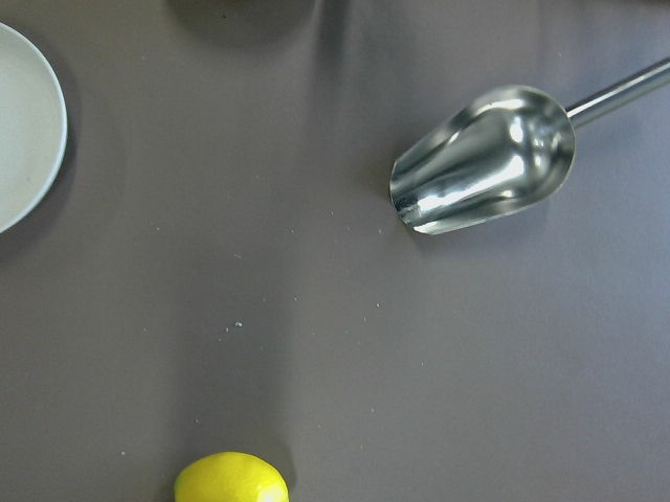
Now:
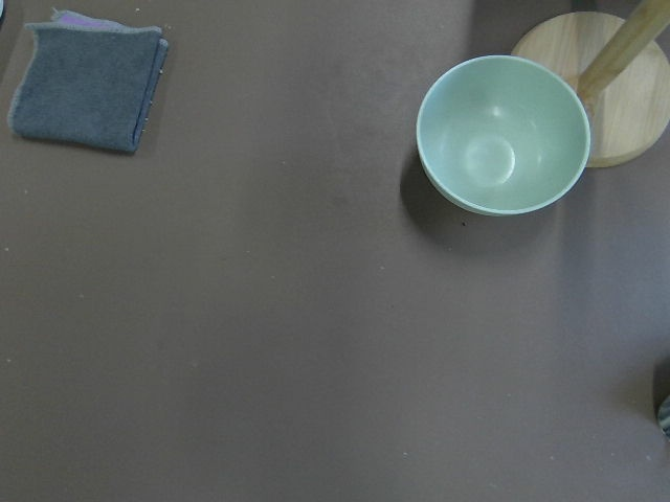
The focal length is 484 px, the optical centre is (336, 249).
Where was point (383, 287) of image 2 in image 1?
[144, 78]
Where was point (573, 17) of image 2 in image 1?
out of view
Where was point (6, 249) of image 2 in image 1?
out of view
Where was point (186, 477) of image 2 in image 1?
out of view
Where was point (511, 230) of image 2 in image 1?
[271, 24]
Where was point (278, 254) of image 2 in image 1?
[42, 47]
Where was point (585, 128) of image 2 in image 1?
out of view
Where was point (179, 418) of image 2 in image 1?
out of view
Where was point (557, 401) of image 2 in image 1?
[301, 182]
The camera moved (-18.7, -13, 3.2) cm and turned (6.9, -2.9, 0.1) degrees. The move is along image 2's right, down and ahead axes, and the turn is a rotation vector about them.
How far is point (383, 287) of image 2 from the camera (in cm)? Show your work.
Match in image 1: (144, 78)
Lens distortion: small
With the camera's turn undone = (144, 78) rotated by (-6.9, 2.9, -0.1) degrees = (177, 144)
Disparity in x = 177 - 383 = -206 px
Pixels from centre = 177 - 336 = -159 px
Depth = (focal length * move right - pixels from centre * move ahead) / disparity = (484 * (-18.7) - (-159) * 3.2) / (-206) = (-9050.8 - (-508.8)) / (-206) = -8542 / (-206) = 41.5 cm
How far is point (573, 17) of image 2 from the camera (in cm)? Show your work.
Match in image 1: out of view, so can't triangulate
Depth by eye ~ 44.8 cm
